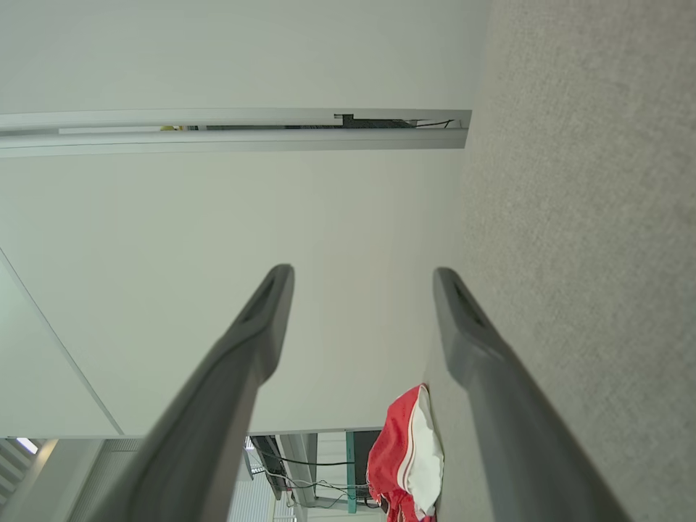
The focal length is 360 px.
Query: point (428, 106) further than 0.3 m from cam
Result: Yes
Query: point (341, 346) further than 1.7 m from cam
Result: No
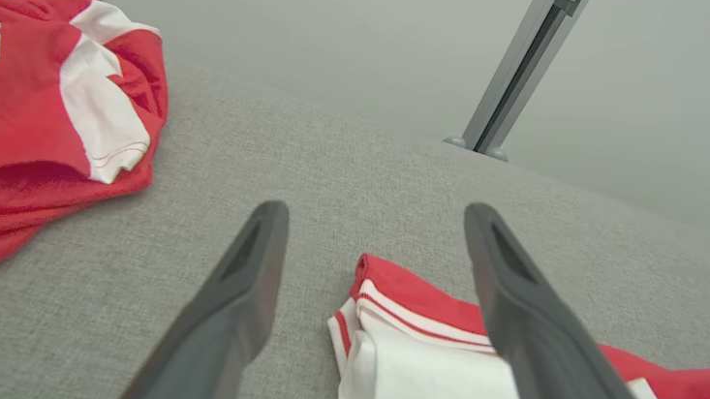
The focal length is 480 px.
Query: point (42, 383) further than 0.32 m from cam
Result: No
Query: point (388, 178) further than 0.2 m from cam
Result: Yes
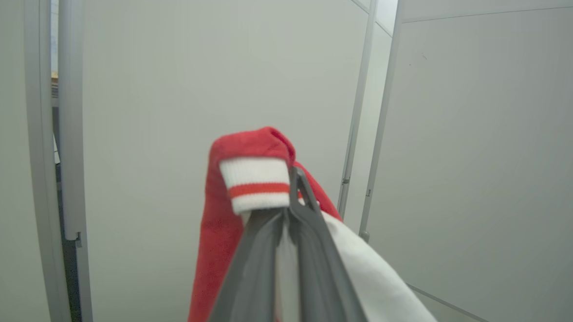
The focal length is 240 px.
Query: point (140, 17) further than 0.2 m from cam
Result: Yes
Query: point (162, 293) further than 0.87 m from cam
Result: No
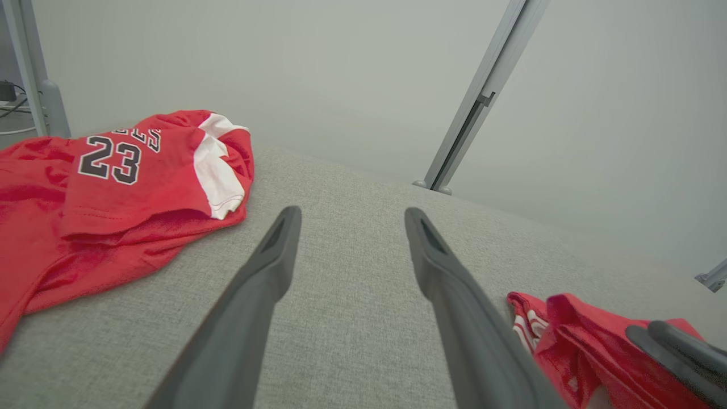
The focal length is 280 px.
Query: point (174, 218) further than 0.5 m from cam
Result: No
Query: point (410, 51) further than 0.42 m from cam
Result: Yes
